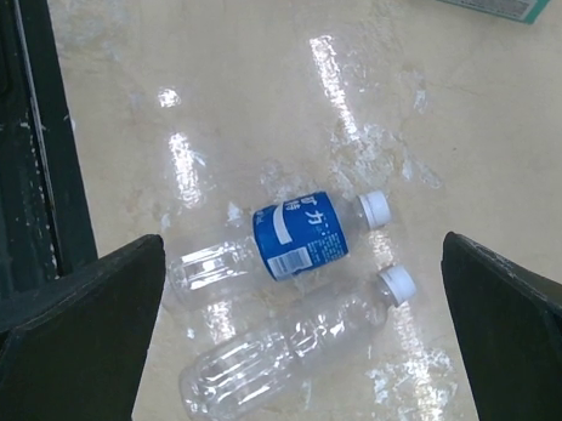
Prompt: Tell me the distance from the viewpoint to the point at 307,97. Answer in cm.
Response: approximately 47.1 centimeters

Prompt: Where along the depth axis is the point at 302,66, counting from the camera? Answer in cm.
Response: approximately 47.6 centimeters

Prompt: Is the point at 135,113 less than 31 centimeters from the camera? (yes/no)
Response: no

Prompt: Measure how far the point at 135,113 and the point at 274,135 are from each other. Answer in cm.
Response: approximately 14.6 centimeters

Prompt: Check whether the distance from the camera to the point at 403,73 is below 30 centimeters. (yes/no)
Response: no

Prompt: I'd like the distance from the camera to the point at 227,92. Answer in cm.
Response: approximately 48.2 centimeters

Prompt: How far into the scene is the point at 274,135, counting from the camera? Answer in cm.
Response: approximately 47.1 centimeters

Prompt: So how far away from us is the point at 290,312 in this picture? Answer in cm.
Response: approximately 42.7 centimeters

